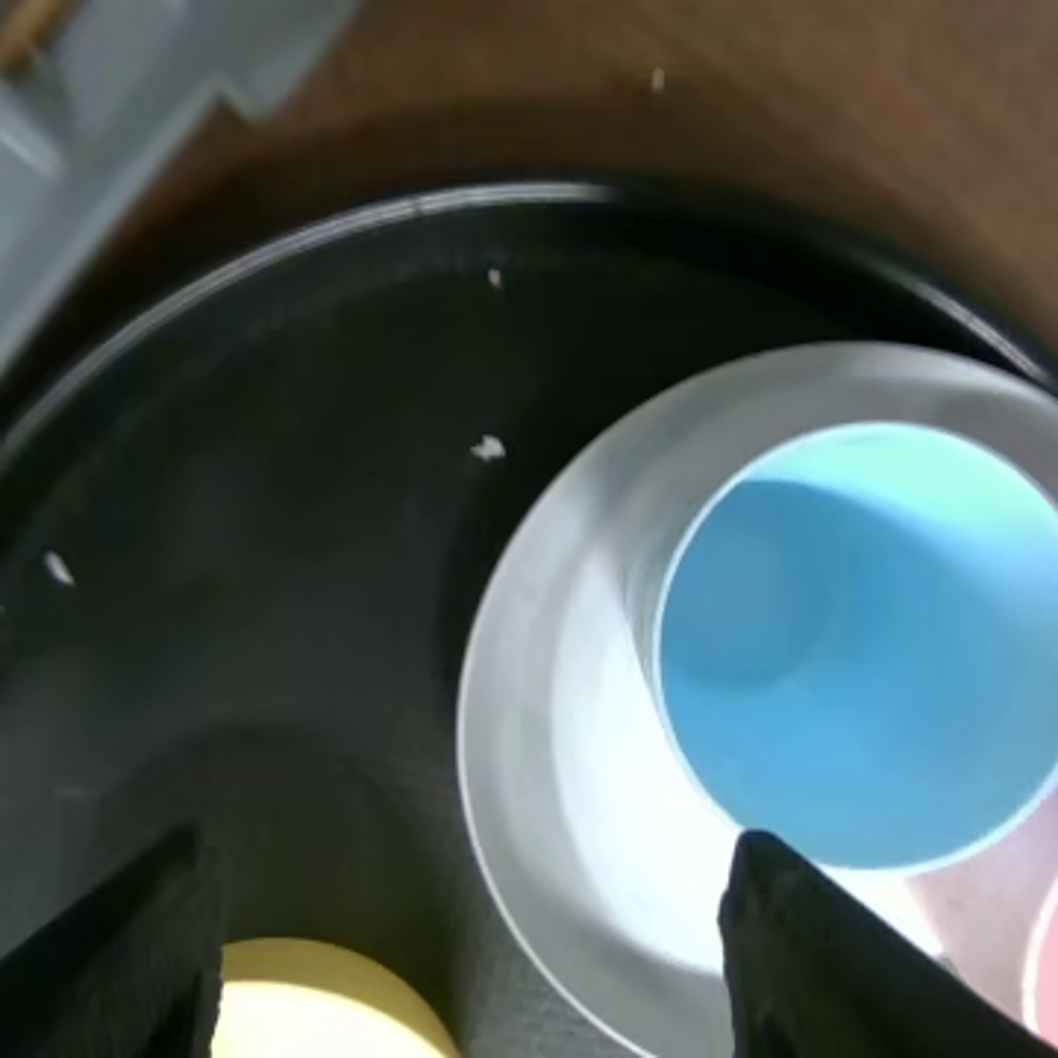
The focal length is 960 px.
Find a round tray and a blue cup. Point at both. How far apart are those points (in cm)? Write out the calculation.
Round tray: pixel (166, 648), depth ~ 24.8 cm
Blue cup: pixel (833, 533), depth ~ 23.9 cm
Gap in the image plane ~ 17.3 cm
Depth gap = 24.8 - 23.9 = 0.9 cm
Straight-line distance = sqrt(gap in the image plane**2 + depth gap**2) = sqrt(17.3**2 + 0.9**2) = 17.3 cm
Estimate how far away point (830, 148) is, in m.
0.248
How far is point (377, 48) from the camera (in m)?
0.244
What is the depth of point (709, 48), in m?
0.246
